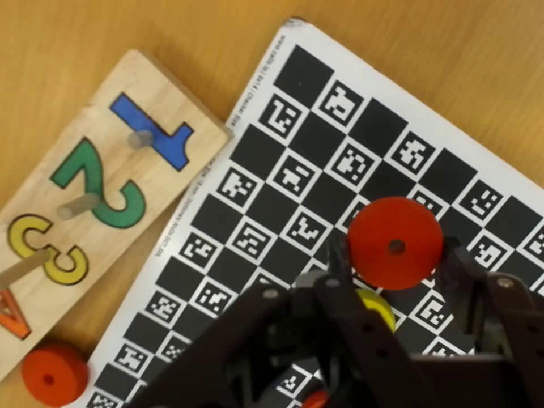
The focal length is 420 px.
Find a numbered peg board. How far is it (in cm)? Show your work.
Pixel: (45, 192)
Opposite edges: (16, 193), (106, 272)
Apparent size = √((106 − 16)² + (272 − 193)²) = 120 px
Real size ≈ 5.3 cm
Distance = focal length × real size ÷ apparent size = 420 × 5.3 ÷ 120 = 18.6 cm
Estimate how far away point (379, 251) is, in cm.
16.3
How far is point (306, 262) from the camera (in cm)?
21.0
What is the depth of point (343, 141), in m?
0.190
